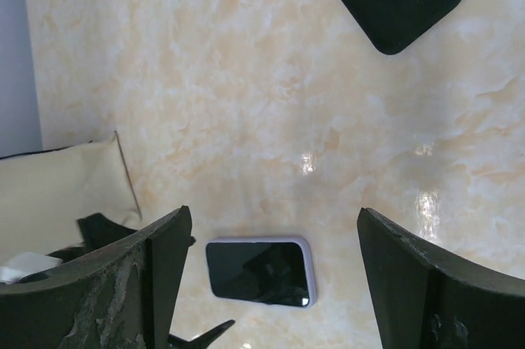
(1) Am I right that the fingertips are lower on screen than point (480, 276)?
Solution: No.
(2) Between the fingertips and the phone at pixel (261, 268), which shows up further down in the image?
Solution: The phone at pixel (261, 268).
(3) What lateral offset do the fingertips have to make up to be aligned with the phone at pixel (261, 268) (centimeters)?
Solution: Left 2.0 cm.
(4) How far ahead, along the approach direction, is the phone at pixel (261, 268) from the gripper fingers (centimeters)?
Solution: About 7.4 cm.
